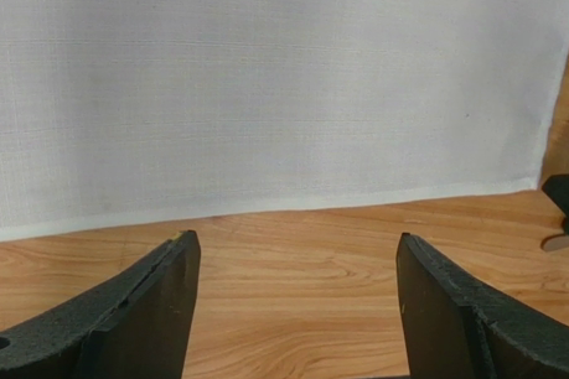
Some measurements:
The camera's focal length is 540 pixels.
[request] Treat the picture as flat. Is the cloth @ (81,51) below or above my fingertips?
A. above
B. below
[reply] A
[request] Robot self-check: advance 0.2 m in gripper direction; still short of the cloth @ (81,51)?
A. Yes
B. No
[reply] B
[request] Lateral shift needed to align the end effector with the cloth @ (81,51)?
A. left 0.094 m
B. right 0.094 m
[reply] A
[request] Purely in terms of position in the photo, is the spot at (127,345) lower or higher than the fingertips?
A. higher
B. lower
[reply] B
